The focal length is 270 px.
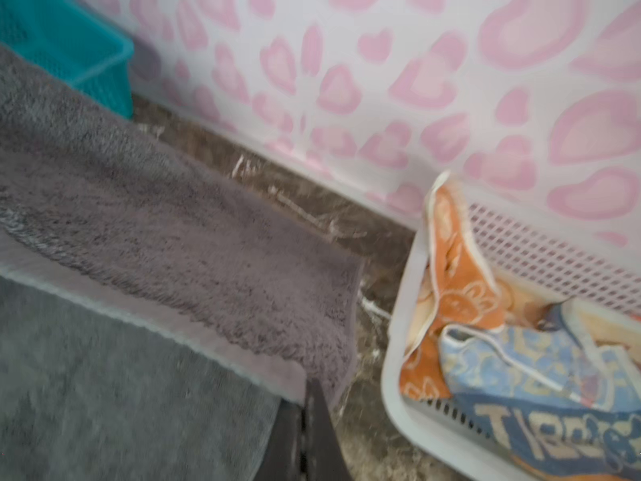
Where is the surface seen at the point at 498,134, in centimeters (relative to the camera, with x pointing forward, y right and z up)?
(31.5, 19.6, 11.1)

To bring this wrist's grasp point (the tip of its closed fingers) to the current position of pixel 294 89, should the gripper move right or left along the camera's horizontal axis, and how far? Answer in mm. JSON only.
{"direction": "left", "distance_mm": 30}

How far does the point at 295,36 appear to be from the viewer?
0.326m

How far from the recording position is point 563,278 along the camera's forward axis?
14.17 inches

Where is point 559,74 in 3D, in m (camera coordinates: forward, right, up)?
(0.259, 0.213, 0.140)

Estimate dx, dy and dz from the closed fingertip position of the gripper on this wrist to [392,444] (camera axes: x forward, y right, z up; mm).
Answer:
(200, 84, -153)

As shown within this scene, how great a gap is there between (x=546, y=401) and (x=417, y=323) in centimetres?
15.5

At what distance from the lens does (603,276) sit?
34.3cm

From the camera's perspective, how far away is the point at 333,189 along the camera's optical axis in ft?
1.439

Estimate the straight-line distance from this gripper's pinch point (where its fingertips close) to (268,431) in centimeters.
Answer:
22.1

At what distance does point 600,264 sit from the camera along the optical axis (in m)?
0.335

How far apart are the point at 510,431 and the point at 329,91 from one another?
412 millimetres

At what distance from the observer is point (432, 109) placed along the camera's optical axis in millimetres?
324

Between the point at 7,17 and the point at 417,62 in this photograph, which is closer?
the point at 417,62

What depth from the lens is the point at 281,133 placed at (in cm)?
44.6

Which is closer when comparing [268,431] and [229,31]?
[268,431]

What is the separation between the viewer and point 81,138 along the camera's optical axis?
0.574 ft

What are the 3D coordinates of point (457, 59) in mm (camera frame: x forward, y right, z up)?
(280, 136, 169)

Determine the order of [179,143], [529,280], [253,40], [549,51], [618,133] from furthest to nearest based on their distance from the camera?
[179,143], [529,280], [253,40], [618,133], [549,51]

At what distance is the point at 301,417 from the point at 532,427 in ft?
1.113

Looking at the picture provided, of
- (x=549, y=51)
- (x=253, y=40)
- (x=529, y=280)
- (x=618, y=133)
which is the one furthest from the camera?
(x=529, y=280)

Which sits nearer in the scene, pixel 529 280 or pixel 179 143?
pixel 529 280

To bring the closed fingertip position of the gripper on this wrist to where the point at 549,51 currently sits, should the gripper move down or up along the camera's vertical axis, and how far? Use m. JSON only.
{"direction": "up", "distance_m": 0.205}

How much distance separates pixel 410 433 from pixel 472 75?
315 millimetres

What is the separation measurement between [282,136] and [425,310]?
0.328 metres

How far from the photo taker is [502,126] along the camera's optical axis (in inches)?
12.13

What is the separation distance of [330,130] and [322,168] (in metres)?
0.073
